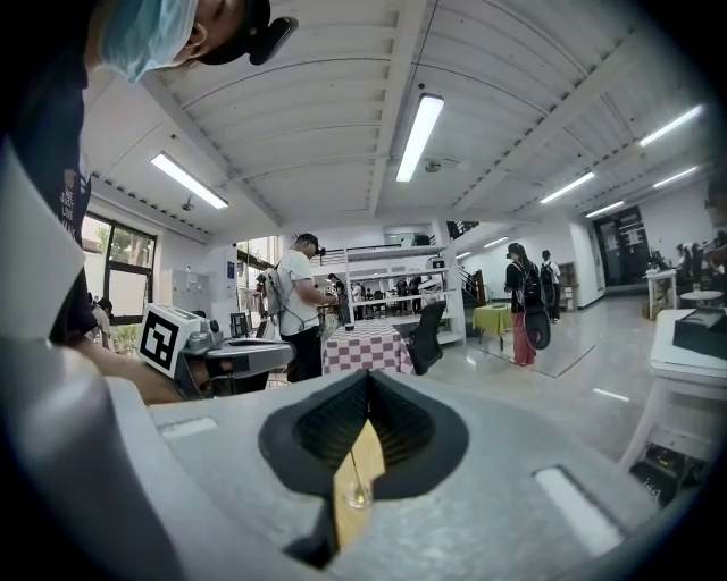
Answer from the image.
In this image, the depth of pixel (217, 291) is roughly 356 centimetres.
The range from the camera to pixel (206, 294) is 278 centimetres.
Of the two, pixel (422, 182) and pixel (436, 266), the one nearest the camera is pixel (422, 182).
In this image, the depth of pixel (461, 178) is roughly 256 centimetres.
The estimated distance from pixel (304, 167) to pixel (206, 294) is 313 centimetres.
The depth of pixel (508, 323) is 227 centimetres.
Along the camera's viewing axis, pixel (304, 167) is 206 centimetres out.
